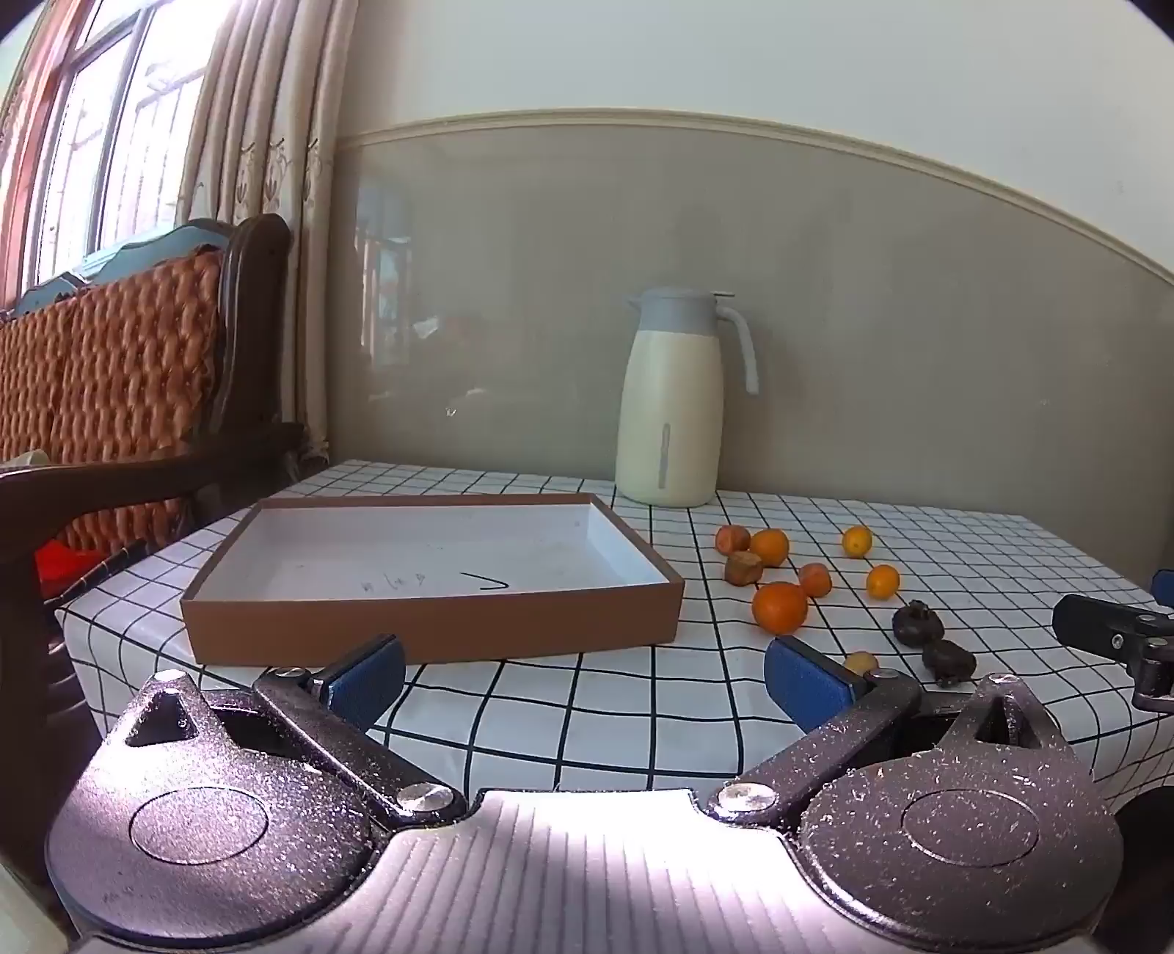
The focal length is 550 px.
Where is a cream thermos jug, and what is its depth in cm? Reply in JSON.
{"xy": [670, 401], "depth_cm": 64.2}
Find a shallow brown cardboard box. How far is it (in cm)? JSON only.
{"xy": [434, 632], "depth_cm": 31.9}
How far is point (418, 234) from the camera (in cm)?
75.3
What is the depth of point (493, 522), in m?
0.525
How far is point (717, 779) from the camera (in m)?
0.245
